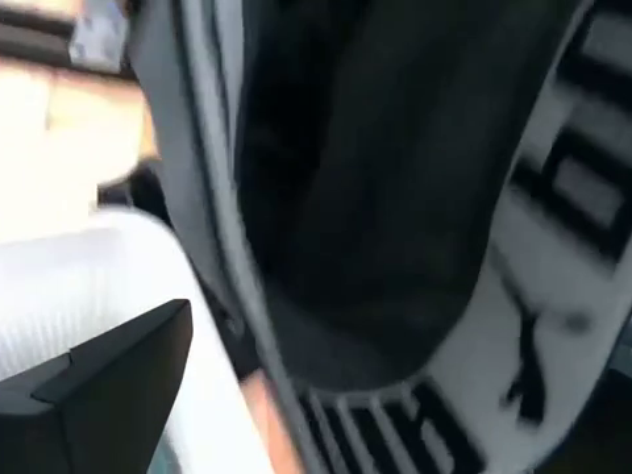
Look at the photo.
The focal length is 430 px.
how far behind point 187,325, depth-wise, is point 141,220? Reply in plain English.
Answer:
Looks like 5.2 cm.
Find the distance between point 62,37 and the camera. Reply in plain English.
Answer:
Its depth is about 46.6 cm.
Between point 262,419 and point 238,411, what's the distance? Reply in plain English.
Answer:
That's roughly 21.2 cm.
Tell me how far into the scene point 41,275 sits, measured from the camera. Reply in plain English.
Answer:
Around 15.0 cm.
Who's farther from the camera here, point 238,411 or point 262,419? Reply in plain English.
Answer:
Point 262,419 is further away.
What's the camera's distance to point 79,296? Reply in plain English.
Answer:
Roughly 16.6 cm.
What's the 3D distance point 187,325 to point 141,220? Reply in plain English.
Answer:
Around 6.7 cm.
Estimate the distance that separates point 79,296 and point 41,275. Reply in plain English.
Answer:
I get 2.0 cm.
